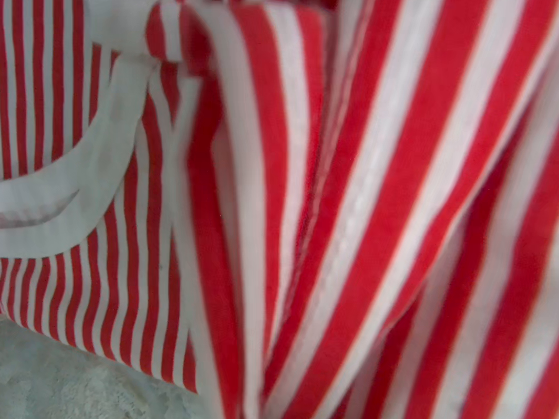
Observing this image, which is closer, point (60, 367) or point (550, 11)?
point (550, 11)

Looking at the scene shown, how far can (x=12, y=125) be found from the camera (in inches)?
5.13

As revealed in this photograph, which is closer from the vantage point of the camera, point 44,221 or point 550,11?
point 550,11

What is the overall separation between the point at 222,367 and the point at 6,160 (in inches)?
4.84

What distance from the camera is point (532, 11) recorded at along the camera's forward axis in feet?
0.22

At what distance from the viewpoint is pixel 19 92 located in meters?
0.13

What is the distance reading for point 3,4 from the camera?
0.12 meters

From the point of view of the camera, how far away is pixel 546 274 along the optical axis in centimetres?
7.3

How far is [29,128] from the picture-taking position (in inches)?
5.06

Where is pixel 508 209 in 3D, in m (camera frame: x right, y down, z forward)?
(0.043, 0.001, 0.073)

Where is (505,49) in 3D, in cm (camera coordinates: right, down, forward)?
(3.7, -2.4, 6.6)

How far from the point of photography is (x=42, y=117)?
0.415 ft

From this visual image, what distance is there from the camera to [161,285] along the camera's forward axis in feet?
0.40

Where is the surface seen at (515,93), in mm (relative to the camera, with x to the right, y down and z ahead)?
(40, -18, 68)

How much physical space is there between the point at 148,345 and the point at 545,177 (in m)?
0.12

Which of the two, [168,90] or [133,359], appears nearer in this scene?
[168,90]

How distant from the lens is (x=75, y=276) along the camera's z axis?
13.0cm

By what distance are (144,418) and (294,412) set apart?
0.09 meters

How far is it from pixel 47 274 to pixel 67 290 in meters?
0.01

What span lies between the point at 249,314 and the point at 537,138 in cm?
6.4

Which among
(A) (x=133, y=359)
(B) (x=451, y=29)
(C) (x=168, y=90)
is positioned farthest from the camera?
(A) (x=133, y=359)

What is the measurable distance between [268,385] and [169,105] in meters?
0.08

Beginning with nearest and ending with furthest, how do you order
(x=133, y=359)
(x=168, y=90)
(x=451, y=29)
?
1. (x=451, y=29)
2. (x=168, y=90)
3. (x=133, y=359)
